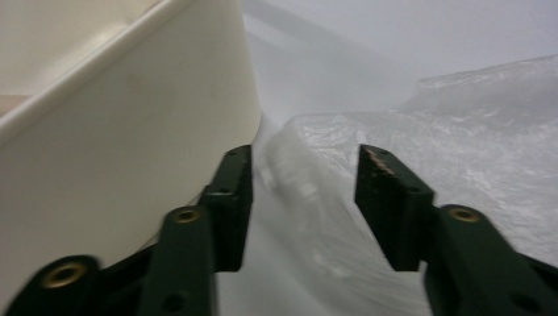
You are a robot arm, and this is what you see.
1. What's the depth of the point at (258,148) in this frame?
16.5 centimetres
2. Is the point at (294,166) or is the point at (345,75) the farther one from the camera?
The point at (345,75)
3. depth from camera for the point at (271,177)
15.3 centimetres
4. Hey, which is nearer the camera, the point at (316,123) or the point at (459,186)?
The point at (459,186)
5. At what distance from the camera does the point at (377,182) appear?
8.6 centimetres
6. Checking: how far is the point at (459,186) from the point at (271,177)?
9.1 centimetres
